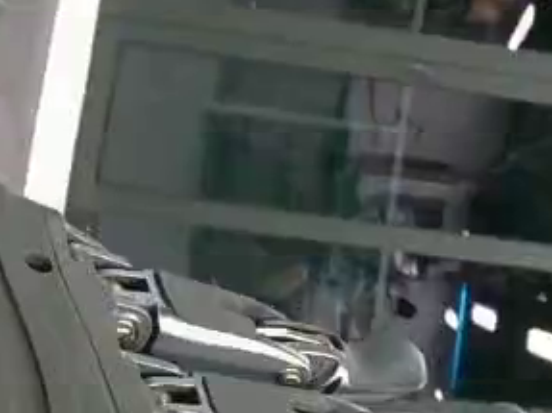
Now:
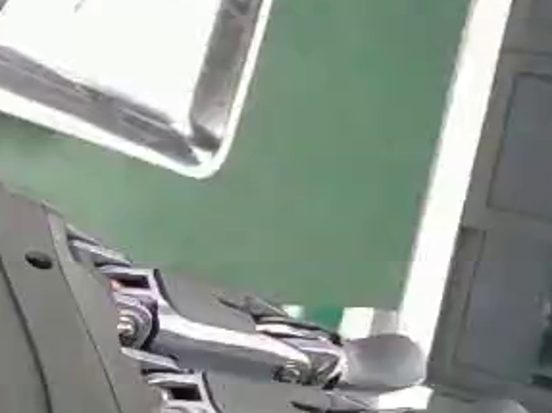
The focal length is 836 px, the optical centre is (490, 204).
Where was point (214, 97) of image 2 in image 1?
out of view
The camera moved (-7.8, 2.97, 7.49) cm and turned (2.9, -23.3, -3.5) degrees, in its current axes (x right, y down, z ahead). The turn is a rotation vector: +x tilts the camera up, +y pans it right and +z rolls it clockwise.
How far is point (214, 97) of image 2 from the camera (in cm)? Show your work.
Same point in image 1: out of view, so can't triangulate
Estimated depth: about 36.6 cm
